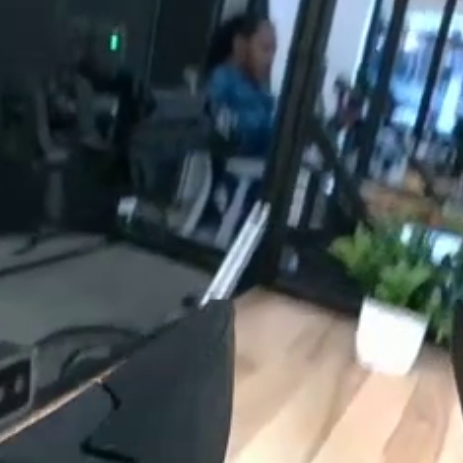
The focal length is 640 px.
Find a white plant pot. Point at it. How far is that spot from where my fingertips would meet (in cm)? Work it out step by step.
Where the fingertips would meet: at (359, 336), depth ≈ 10.9 cm
White plant pot: at (389, 326), depth ≈ 64.5 cm
Ahead = object depth − fingertip depth = 64.5 − 10.9 = 53.6 cm
Right of the fingertips ≈ 8.2 cm
Down from the fingertips ≈ 8.1 cm
Total distance = √(ahead² + right² + down²) = √(53.6² + 8.2² + 8.1²) = 54.8 cm
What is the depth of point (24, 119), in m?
0.740
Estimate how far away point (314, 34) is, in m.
0.753
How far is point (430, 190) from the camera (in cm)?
203.3
